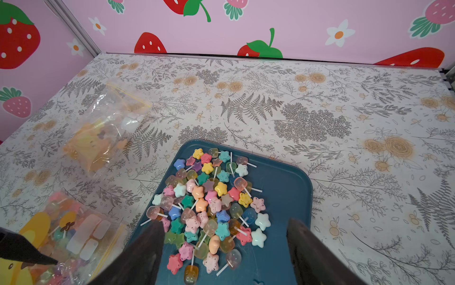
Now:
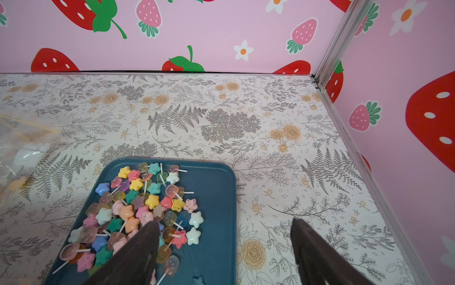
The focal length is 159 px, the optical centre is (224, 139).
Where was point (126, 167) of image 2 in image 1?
[200, 149]
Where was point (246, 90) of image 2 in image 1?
[334, 84]
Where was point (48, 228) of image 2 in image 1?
[139, 186]
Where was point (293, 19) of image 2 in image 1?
out of view
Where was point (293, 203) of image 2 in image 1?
[390, 243]
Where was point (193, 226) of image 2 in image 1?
[258, 227]
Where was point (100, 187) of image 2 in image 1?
[177, 162]
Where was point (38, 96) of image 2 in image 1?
[137, 74]
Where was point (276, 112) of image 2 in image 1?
[377, 116]
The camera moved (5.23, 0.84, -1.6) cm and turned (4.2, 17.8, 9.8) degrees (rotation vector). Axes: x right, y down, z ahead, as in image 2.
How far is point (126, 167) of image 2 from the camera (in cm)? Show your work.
Match in image 1: (200, 149)
Lens distortion: small
Corrected for the turn = (200, 149) rotated by (-4.2, -17.8, -9.8) degrees = (148, 171)
Shift in x = 148 - 126 = 22 px
Pixels from centre = 148 - 224 = -76 px
Depth = (focal length * move right - pixels from centre * move ahead) / shift = (159 * 5.23 - (-76) * (-1.6)) / 22 = (831.57 - 121.6) / 22 = 709.97 / 22 = 32.3 cm
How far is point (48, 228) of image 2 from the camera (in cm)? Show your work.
Match in image 1: (139, 186)
Lens distortion: small, but non-square pixels can throw off triangulation
Depth ~ 27.7 cm
